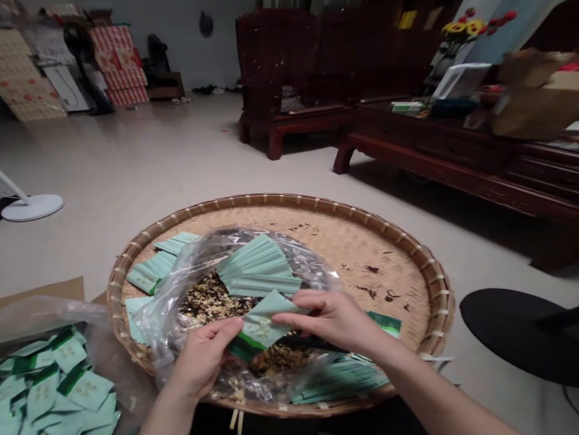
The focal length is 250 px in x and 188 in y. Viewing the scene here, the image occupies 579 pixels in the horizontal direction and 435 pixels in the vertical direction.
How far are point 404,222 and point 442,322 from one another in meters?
1.310

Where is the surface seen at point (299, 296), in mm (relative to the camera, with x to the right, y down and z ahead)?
(11, 123, 289)

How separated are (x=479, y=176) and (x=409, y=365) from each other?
138.2cm

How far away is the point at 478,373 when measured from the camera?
81.8 cm

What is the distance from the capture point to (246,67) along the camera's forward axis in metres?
2.104

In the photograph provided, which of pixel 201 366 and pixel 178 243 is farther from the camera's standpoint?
pixel 178 243

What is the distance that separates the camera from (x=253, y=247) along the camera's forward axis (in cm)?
43.6

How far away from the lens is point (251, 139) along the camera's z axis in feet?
7.889

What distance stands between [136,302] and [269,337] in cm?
34.6

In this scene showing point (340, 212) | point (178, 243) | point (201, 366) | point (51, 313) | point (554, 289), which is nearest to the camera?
point (201, 366)

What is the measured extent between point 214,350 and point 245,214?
57.4cm

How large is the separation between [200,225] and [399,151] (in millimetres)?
1324

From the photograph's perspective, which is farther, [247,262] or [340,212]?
[340,212]

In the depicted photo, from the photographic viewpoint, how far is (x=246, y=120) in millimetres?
2277

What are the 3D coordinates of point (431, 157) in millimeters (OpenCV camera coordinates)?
(682, -382, 1486)

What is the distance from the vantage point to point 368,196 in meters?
1.778

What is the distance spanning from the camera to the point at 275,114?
1.909m

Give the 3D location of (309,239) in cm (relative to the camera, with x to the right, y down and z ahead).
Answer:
(4.8, 8.1, 69.3)

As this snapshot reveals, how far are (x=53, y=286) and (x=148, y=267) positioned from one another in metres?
0.323

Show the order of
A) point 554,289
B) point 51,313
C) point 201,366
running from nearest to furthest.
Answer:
point 201,366 → point 51,313 → point 554,289

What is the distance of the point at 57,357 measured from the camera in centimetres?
39.9

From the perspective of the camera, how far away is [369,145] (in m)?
1.754

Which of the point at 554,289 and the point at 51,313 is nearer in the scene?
the point at 51,313
